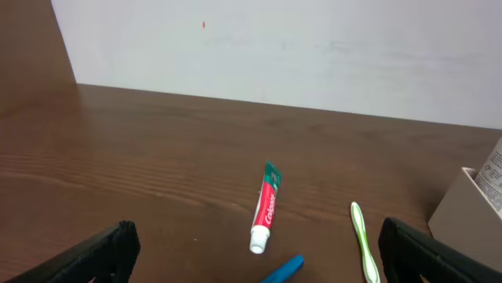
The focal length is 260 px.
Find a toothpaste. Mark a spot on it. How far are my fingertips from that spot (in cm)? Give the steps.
Where the fingertips would meet: pixel (250, 232), depth ≈ 9.5 cm
Toothpaste: pixel (265, 208), depth ≈ 30.5 cm
Forward = object depth - fingertip depth = 30.5 - 9.5 = 21.0 cm
Right of the fingertips ≈ 1.6 cm
Down from the fingertips ≈ 4.6 cm
Straight-line distance = √(forward² + right² + down²) = √(21.0² + 1.6² + 4.6²) = 21.6 cm
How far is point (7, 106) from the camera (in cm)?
52.5
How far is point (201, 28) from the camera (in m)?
0.551
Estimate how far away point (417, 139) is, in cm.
51.7
